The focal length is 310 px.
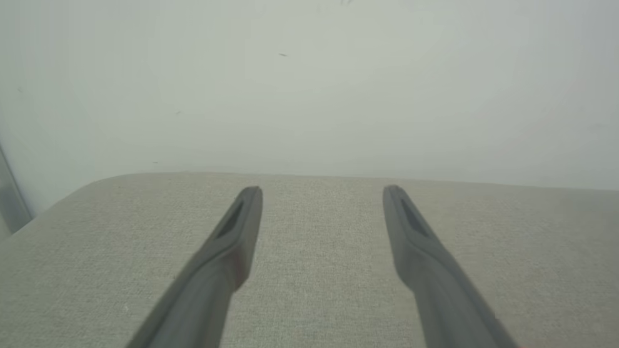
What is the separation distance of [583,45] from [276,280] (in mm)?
668

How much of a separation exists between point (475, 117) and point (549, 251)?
34.4 cm

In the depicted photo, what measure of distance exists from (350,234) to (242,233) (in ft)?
0.879

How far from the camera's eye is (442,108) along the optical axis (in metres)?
0.580

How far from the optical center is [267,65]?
0.568 metres

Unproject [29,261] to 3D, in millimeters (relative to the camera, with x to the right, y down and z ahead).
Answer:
(-280, 88, 317)

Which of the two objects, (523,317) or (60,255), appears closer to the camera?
(523,317)

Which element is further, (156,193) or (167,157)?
(167,157)

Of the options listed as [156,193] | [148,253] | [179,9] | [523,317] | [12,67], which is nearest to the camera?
[523,317]

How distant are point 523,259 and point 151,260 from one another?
1.230 ft

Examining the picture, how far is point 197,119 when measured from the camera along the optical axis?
0.628 metres

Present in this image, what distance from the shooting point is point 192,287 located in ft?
0.233

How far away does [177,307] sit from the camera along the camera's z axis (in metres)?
0.066

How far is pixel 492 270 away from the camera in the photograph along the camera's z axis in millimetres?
288

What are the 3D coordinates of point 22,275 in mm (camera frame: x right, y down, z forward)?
(-271, 96, 298)

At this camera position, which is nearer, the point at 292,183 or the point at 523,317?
the point at 523,317

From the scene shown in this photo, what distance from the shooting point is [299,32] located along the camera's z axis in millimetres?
537

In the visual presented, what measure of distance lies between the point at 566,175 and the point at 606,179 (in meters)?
0.102

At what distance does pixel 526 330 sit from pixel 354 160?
0.448 metres

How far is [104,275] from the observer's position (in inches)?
11.52

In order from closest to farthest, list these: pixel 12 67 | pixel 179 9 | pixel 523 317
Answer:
pixel 523 317 < pixel 179 9 < pixel 12 67

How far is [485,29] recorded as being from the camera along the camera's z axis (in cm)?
51.2

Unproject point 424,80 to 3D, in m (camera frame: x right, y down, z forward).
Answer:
(0.215, -0.177, 0.559)
